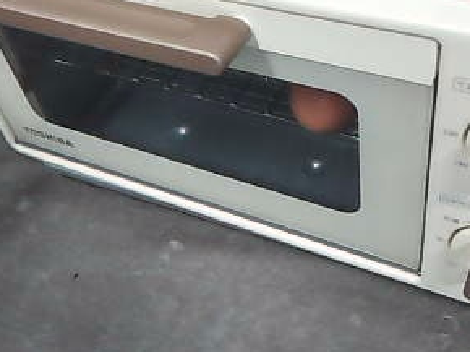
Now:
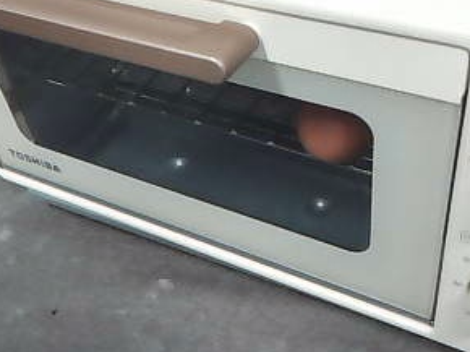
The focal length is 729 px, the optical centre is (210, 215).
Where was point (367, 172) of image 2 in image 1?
[355, 140]
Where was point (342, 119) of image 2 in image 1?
[329, 98]
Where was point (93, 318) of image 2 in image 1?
[111, 280]
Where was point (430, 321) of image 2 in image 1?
[417, 272]
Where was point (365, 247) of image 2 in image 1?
[355, 208]
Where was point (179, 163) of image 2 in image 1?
[181, 131]
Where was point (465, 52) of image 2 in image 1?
[434, 42]
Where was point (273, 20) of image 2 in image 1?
[262, 14]
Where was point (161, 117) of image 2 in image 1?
[163, 87]
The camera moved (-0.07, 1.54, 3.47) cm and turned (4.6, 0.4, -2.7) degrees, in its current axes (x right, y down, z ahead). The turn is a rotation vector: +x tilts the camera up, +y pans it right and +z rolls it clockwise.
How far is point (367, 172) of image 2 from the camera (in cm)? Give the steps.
In image 1: (355, 140)
Lens distortion: small
With the camera's turn undone = (355, 140) rotated by (-4.6, -0.4, 2.7) degrees = (351, 206)
Shift in y = 206 - 172 = 34 px
Pixels from centre = 206 - 215 = -9 px
Depth = (focal length · move down - pixels from centre · move ahead) / shift = (729 · 1.54 - (-9) · 3.47) / 34 = (1122.66 - (-31.23)) / 34 = 1153.89 / 34 = 33.9 cm
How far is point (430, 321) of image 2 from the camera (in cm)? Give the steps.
In image 1: (417, 272)
Lens distortion: small
With the camera's turn undone = (417, 272) rotated by (-4.6, -0.4, 2.7) degrees = (409, 341)
Shift in x = 409 - 430 = -21 px
Pixels from centre = 409 - 210 = 199 px
Depth = (focal length · move right - pixels from centre · move ahead) / shift = (729 · (-0.07) - 199 · 3.47) / (-21) = (-51.03 - 690.53) / (-21) = -741.56 / (-21) = 35.3 cm
